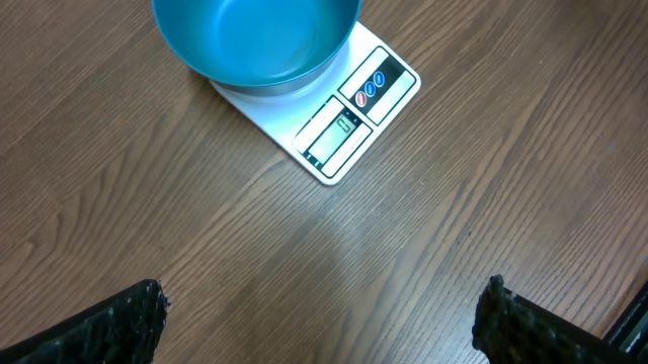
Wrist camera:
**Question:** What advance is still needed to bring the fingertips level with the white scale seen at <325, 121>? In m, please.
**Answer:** 0.25 metres.

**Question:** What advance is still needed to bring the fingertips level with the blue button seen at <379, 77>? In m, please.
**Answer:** 0.28 metres.

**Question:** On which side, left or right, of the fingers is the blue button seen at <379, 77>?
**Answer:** Right.

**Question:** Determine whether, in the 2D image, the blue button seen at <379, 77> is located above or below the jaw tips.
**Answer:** Above.

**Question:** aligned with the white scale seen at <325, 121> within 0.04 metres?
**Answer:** Yep.

